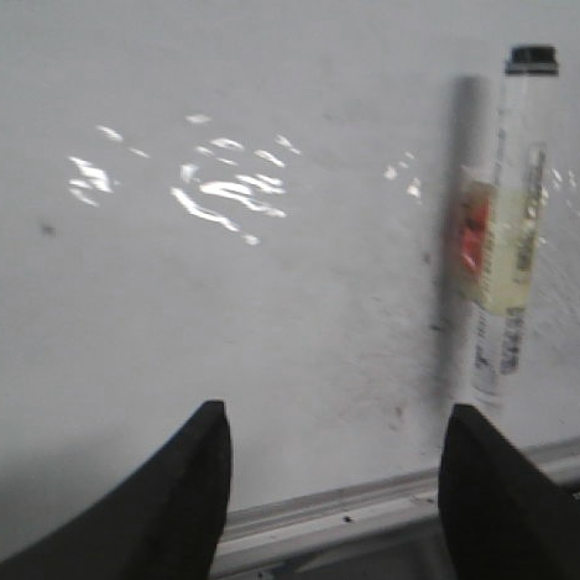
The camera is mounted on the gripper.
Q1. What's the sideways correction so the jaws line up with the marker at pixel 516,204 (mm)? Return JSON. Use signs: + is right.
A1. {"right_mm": 56}

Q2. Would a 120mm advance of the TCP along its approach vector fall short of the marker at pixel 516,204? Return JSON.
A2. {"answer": false}

